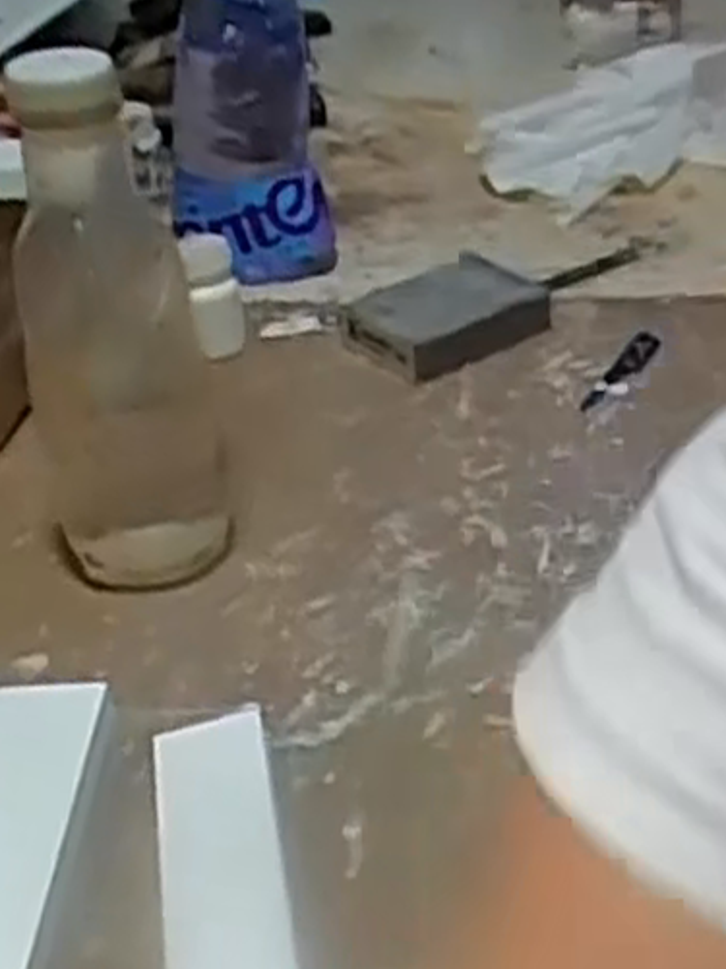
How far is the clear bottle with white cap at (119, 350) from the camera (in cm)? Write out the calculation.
Edges: (67, 45), (153, 587)
True span ≈ 23.5 cm
Apparent span = √((153 - 67)² + (587 - 45)²) = 549 px
Focal length ≈ 1440 px
Depth = focal length × true span / apparent span = 1440 × 23.5 / 549 = 61.6 cm
